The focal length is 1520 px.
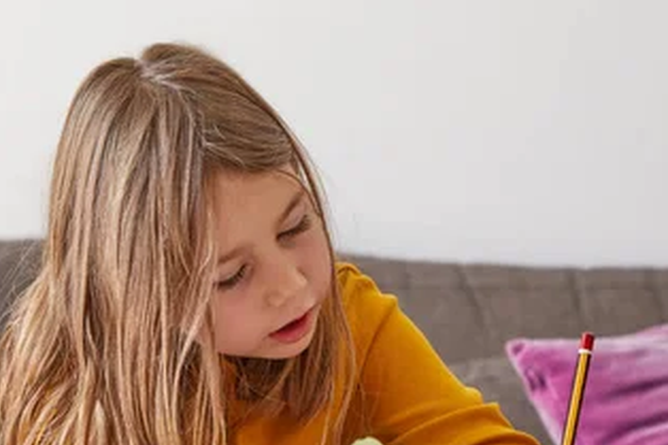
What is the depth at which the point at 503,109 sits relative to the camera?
2.39m

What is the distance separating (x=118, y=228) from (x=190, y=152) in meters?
0.09

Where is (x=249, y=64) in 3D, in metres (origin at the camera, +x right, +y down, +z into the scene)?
(-0.13, -0.24, 2.37)

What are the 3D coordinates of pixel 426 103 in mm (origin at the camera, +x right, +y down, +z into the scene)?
(144, -186, 2382)

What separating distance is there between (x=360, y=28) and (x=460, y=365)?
2.01ft

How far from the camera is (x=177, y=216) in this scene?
1223 mm

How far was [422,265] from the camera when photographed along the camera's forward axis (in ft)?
7.22

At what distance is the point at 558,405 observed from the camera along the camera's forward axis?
1.89 m

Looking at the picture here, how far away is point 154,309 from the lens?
1251mm

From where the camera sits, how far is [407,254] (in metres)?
2.37

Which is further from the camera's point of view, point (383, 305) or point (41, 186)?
point (41, 186)

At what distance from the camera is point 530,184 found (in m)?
2.38

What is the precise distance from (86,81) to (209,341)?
0.87 feet

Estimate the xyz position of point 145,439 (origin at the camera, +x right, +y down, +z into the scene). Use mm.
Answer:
(-160, 184, 1278)

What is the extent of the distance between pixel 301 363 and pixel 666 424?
66 cm

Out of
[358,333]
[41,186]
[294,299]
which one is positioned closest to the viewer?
[294,299]

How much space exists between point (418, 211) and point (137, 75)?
1.09 meters

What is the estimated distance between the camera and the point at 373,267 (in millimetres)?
2180

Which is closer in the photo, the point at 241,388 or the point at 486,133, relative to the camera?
the point at 241,388

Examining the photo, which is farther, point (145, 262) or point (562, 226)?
point (562, 226)

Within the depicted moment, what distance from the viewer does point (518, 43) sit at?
2.39 metres

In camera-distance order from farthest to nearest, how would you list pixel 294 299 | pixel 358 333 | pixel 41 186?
1. pixel 41 186
2. pixel 358 333
3. pixel 294 299

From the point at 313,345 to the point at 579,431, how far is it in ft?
2.07
